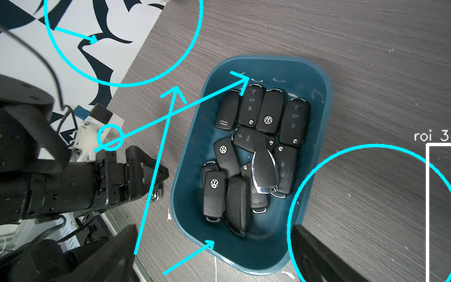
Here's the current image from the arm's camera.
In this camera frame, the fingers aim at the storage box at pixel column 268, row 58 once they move up.
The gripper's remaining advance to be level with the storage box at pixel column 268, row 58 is 6.9in.
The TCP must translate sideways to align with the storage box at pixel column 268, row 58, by 2.5in to the right.
